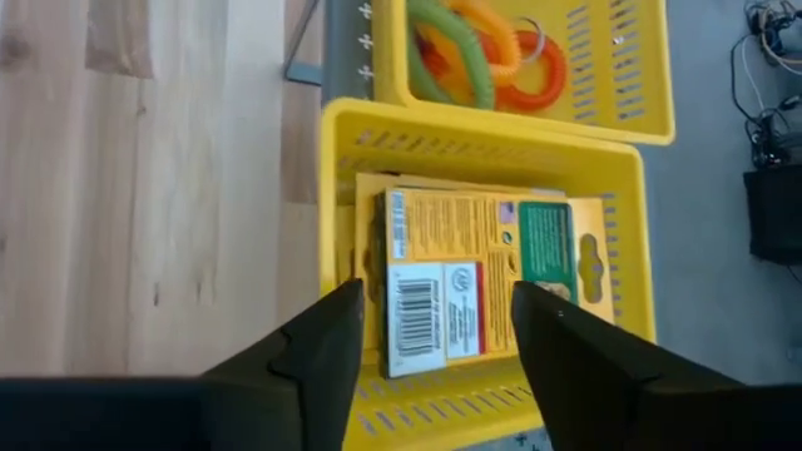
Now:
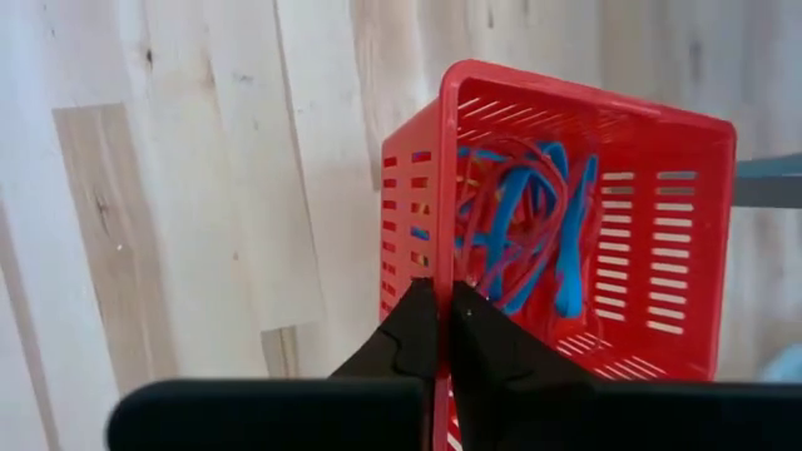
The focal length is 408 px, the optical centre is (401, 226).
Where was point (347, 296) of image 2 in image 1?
out of view
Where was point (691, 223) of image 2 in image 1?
out of view
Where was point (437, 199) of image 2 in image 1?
moved
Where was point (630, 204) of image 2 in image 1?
out of view
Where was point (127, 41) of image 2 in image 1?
out of view
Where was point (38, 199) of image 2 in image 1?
out of view
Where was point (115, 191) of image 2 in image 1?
out of view
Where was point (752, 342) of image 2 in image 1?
out of view
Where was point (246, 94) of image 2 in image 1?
out of view
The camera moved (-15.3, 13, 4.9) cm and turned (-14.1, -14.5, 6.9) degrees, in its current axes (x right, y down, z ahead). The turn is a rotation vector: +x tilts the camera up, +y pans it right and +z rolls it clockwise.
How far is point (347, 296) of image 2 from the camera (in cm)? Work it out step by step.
Match in image 1: out of view, so can't triangulate
Depth by eye: about 27.3 cm
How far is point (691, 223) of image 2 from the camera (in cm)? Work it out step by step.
Match in image 1: out of view, so can't triangulate
Depth by eye: about 16.8 cm
